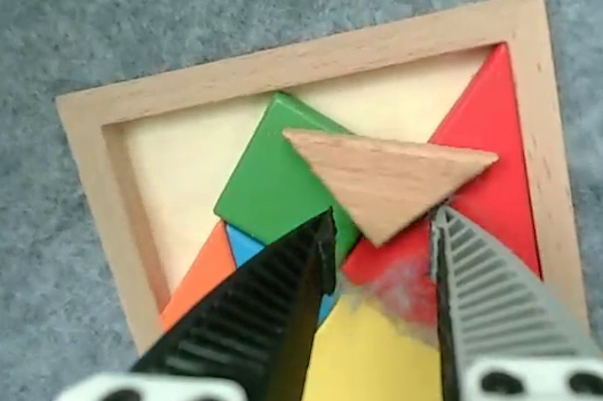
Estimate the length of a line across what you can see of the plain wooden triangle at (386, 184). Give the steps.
Actual span ≈ 2.5 cm
Edges: (379, 246), (391, 141)
Span in the image = √((391 − 379)² + (246 − 141)²) = 106 px
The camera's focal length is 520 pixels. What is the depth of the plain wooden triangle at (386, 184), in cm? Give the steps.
Depth = focal length × actual span / span in the image = 520 × 2.5 / 106 = 12.3 cm
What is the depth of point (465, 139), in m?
0.122
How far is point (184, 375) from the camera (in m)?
0.079
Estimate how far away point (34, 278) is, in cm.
15.2
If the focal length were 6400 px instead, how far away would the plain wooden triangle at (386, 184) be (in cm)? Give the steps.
Depth = focal length × actual span / span in the image = 6400 × 2.5 / 106 = 150.9 cm
